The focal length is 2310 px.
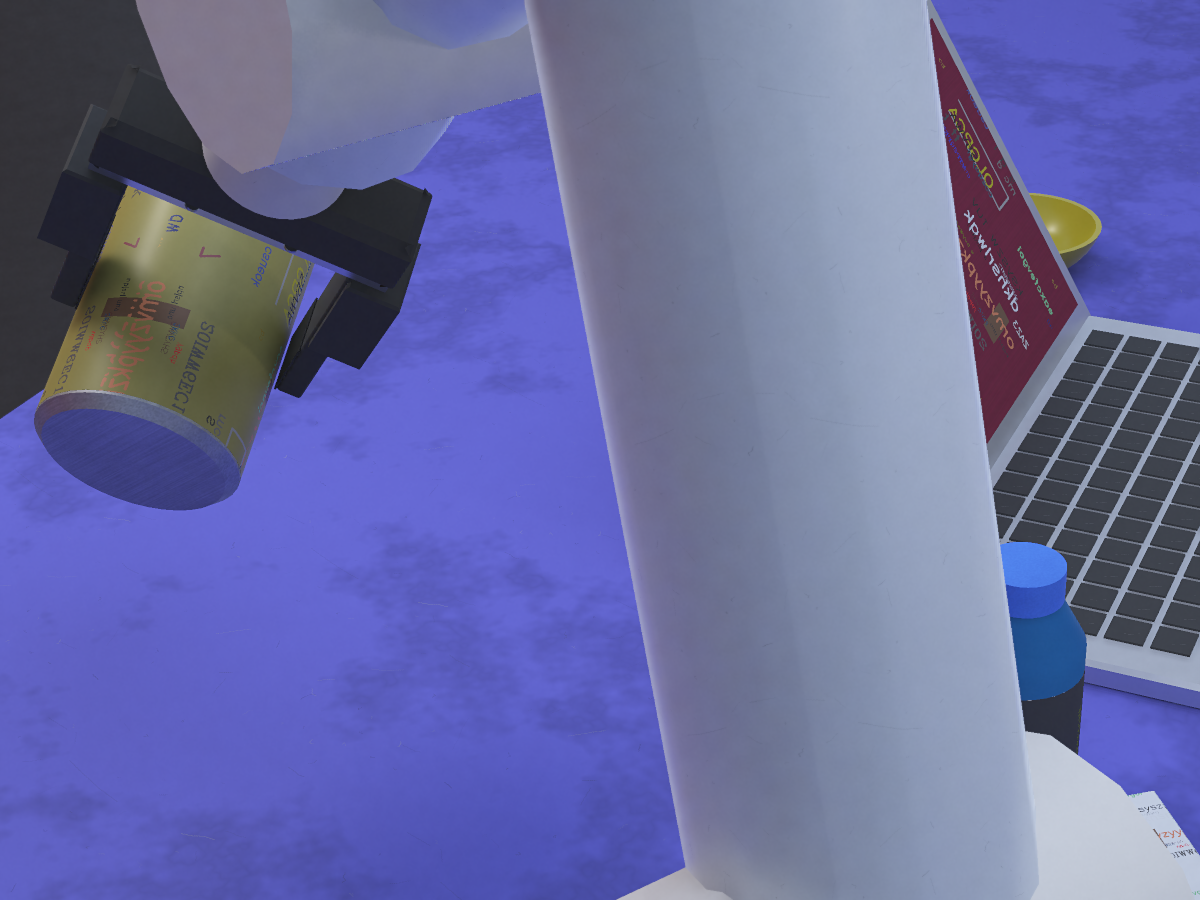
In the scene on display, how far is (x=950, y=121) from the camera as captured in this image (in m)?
1.13

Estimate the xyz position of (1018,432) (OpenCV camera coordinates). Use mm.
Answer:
(197, -8, 1088)

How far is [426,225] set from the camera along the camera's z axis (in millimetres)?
1345

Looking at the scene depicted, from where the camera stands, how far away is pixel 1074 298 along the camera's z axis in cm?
118.0

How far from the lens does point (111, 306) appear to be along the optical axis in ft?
2.61

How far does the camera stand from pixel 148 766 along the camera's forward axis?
910 mm

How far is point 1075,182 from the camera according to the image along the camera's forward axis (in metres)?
1.36

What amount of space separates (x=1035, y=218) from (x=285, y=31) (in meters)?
0.68

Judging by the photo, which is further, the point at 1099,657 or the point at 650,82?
the point at 1099,657

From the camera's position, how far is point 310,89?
574mm

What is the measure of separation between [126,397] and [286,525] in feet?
0.96

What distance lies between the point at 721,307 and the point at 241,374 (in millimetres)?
375

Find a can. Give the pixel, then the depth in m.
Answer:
(170,357), 0.785 m

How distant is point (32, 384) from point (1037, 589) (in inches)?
87.14

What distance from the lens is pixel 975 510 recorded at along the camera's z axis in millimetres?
488

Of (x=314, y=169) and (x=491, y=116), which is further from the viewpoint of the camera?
(x=491, y=116)

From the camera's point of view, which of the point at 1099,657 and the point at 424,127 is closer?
the point at 424,127

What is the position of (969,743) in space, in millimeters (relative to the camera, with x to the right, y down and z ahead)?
(79, 62, 492)
